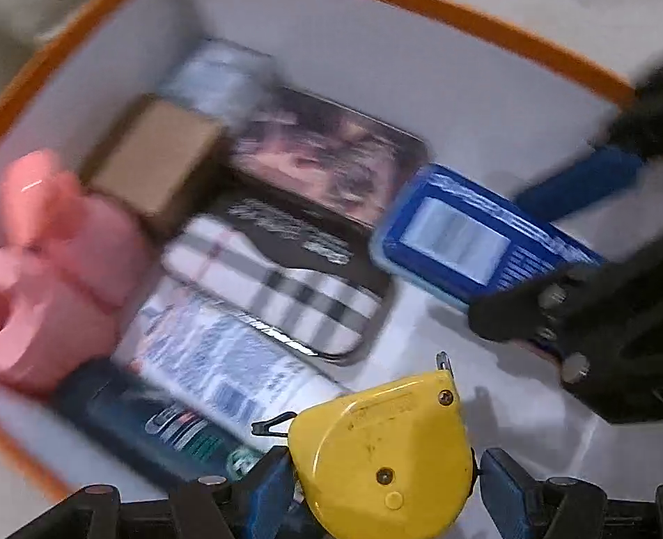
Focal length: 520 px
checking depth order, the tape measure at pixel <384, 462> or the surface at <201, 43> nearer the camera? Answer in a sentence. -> When the tape measure at pixel <384, 462> and the surface at <201, 43> are compared by distance to the camera, the closer is the tape measure at pixel <384, 462>.
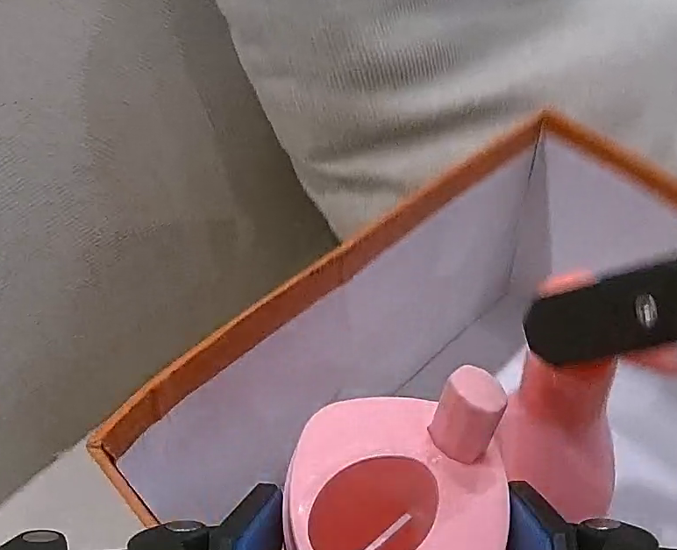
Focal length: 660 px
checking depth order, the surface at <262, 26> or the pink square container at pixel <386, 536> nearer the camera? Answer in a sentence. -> When the surface at <262, 26> and the pink square container at pixel <386, 536> are compared by distance to the camera, the closer is the pink square container at pixel <386, 536>.
